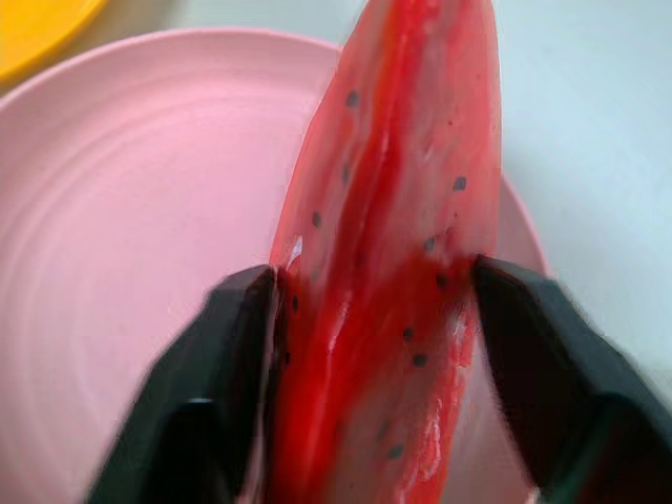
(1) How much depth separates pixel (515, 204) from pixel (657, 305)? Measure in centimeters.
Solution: Roughly 3.4 centimeters farther from the camera.
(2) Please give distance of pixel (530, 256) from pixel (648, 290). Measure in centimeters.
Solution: ~8.1 centimeters
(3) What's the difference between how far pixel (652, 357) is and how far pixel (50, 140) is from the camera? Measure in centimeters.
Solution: Pixel (652, 357) is farther by 3.1 centimeters.
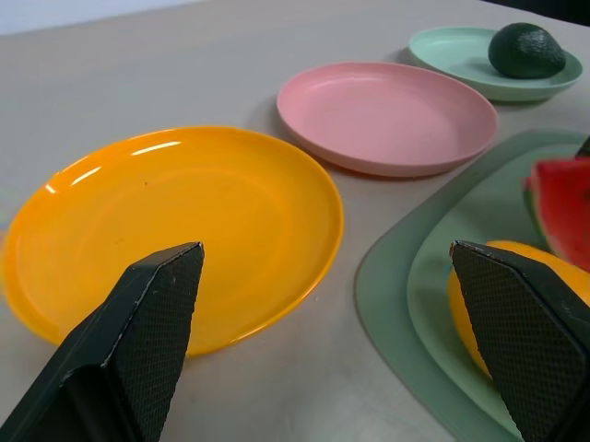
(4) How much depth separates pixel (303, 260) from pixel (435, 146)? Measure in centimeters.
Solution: Roughly 9.6 centimeters farther from the camera.
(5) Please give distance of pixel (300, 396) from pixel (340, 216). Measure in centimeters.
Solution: ~10.7 centimeters
